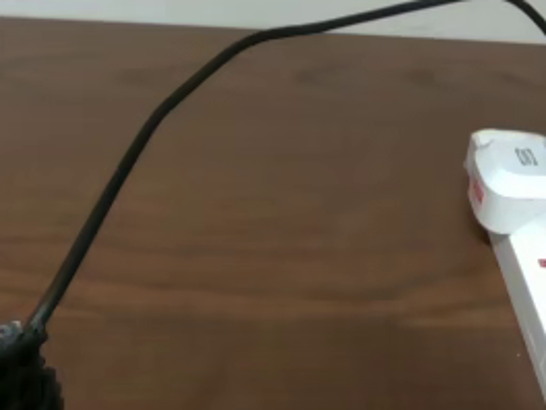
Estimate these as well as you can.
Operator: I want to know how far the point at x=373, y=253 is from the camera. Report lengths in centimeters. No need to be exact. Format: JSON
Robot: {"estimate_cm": 36}
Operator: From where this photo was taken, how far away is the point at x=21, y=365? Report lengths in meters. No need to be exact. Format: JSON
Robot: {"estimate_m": 0.09}
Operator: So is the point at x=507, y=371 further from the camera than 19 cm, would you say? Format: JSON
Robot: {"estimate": true}
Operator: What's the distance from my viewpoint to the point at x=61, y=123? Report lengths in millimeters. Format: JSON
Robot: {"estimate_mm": 474}
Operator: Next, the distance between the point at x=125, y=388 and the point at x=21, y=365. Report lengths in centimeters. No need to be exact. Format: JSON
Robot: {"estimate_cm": 21}
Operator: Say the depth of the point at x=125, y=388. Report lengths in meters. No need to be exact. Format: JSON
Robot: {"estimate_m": 0.30}
